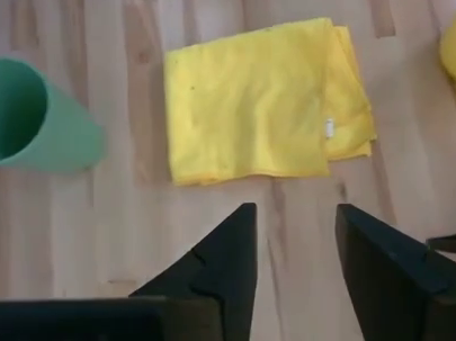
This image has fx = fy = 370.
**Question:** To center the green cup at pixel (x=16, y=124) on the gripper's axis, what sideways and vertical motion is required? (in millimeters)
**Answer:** left by 255 mm; down by 37 mm

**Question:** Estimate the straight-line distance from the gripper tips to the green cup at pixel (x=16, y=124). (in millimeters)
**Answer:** 351 mm

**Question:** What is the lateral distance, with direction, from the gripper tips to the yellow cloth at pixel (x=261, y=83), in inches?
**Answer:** left by 0.8 in

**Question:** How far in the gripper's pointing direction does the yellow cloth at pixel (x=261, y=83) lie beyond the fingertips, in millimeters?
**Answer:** 300 mm

